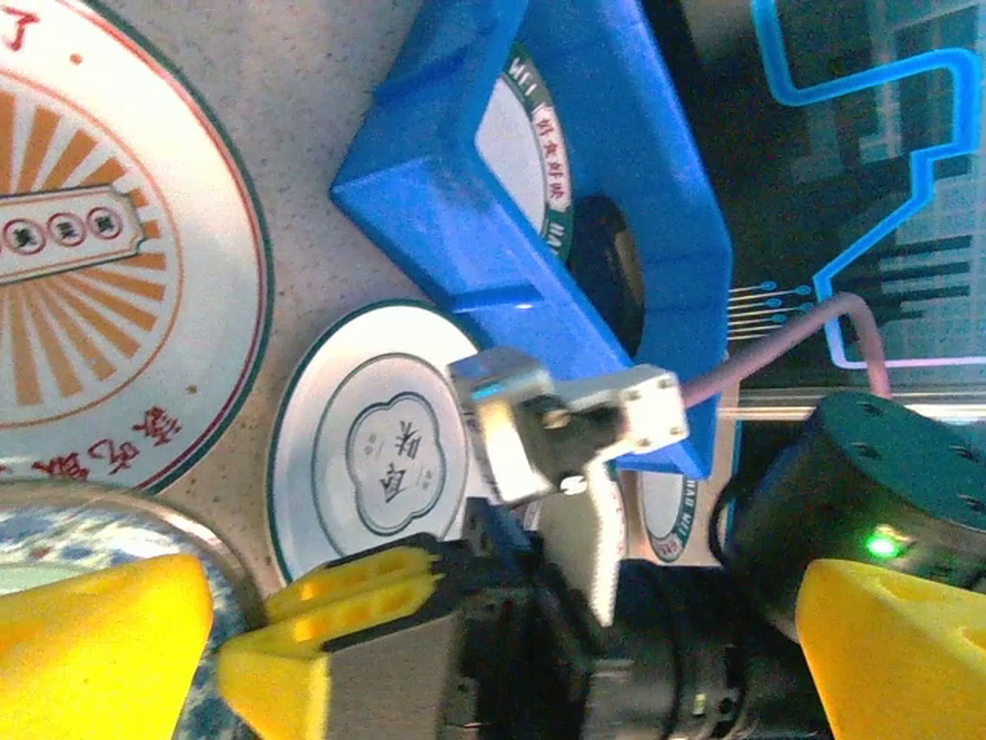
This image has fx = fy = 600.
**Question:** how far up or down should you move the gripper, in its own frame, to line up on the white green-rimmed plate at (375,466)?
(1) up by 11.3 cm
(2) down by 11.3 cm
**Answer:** 2

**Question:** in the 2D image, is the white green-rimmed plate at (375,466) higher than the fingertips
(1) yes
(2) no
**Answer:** 1

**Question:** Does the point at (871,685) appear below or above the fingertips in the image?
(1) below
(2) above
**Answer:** 1

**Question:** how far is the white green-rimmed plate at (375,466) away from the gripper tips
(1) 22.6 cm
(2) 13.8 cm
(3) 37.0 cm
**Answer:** 1

